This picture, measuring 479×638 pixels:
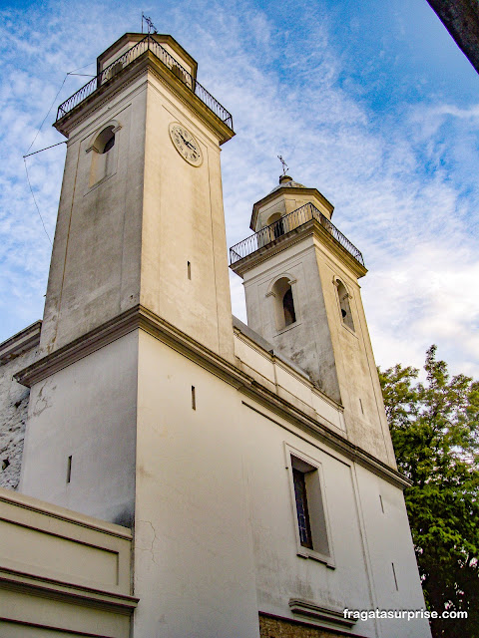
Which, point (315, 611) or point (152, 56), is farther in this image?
point (152, 56)

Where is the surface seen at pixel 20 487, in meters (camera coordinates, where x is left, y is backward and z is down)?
(3.88, -11.23, 3.00)

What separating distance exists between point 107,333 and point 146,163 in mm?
4449

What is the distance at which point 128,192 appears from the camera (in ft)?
44.9

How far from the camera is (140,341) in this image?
428 inches

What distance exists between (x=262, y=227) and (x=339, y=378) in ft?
25.5

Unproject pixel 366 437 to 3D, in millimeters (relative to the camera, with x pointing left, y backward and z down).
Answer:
(-3659, -18234, 3401)

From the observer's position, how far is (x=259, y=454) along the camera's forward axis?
1309cm

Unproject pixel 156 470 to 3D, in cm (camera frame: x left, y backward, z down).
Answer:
(130, -988, 235)

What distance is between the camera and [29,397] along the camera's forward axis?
40.8ft

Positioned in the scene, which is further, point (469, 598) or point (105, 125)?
point (469, 598)

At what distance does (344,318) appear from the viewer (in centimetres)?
2128

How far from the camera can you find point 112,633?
810cm

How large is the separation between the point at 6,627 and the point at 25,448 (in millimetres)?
4801

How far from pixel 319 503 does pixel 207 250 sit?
20.7 feet

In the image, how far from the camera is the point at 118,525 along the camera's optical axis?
8.84 metres

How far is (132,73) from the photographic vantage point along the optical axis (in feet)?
51.9

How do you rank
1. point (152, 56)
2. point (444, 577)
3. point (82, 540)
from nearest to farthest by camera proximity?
point (82, 540) < point (152, 56) < point (444, 577)

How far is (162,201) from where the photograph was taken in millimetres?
13828

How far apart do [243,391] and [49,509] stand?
19.2 feet

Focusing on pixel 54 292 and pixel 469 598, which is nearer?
pixel 54 292

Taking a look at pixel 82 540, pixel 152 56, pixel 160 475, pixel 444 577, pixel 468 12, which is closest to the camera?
pixel 468 12

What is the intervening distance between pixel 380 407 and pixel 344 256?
5610mm
